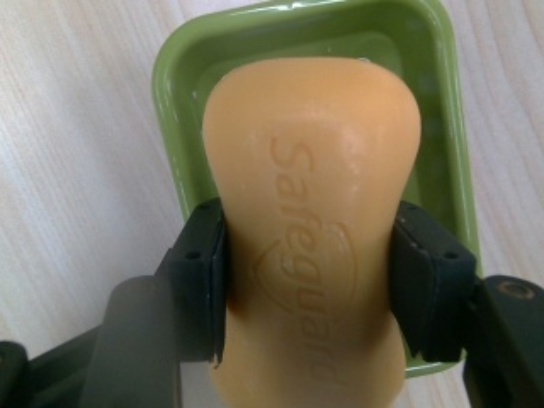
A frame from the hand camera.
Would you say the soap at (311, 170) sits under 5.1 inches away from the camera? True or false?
True.
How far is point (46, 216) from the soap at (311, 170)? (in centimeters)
I'd say 13 centimeters.
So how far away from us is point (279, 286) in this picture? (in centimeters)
8 centimeters.
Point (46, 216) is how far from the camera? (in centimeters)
Roughly 15 centimeters from the viewpoint.
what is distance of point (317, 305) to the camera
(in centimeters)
Estimated at 8 centimeters.
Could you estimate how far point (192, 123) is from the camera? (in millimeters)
123 millimeters.
